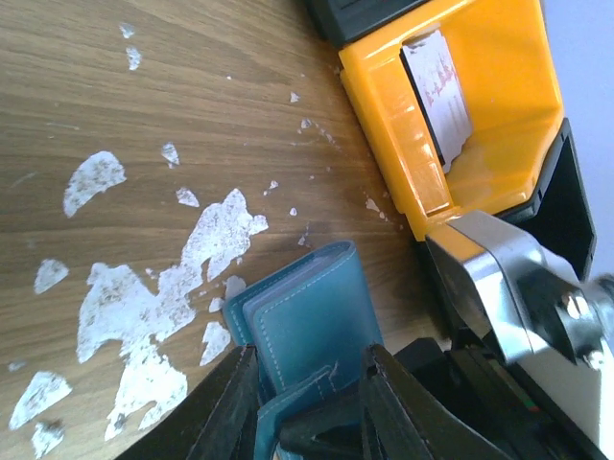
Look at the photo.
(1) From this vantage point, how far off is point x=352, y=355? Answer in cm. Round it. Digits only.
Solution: 18
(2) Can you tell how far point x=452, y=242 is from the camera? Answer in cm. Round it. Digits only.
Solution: 13
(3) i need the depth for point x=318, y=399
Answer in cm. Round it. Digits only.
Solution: 17
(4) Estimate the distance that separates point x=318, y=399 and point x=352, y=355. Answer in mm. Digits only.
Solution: 27
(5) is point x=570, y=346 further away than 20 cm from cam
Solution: no
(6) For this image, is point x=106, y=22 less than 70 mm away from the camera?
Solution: no
